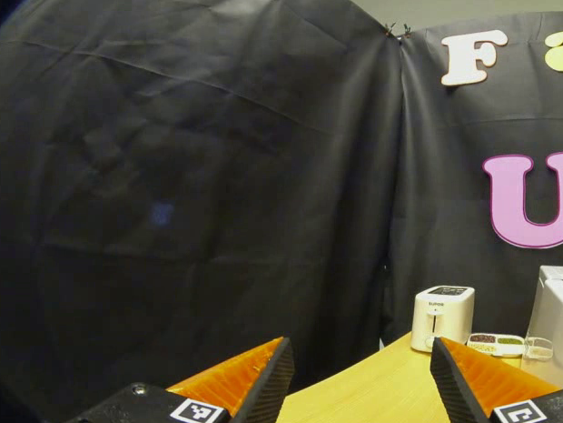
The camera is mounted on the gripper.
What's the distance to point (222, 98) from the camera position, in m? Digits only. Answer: 0.542
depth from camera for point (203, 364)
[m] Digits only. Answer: 0.478
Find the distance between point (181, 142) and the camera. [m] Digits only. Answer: 0.493
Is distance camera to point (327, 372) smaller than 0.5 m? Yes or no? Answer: No.
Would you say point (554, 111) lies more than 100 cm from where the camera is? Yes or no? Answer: No.
